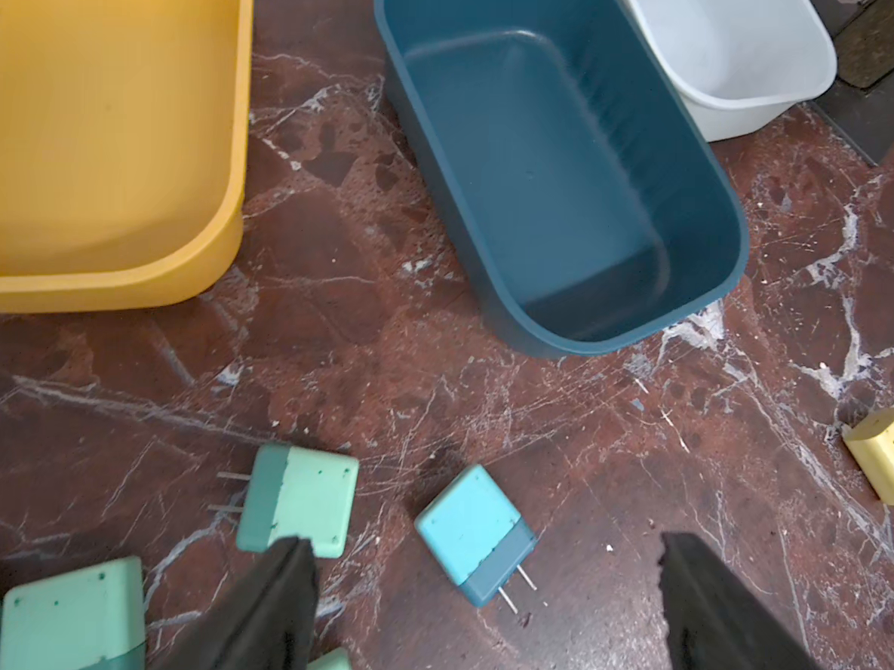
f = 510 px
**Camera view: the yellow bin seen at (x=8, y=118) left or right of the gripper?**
left

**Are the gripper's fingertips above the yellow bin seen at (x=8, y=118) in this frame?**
no

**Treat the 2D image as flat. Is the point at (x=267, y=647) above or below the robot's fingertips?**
below

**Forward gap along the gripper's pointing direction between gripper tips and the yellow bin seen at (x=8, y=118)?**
8.3 in

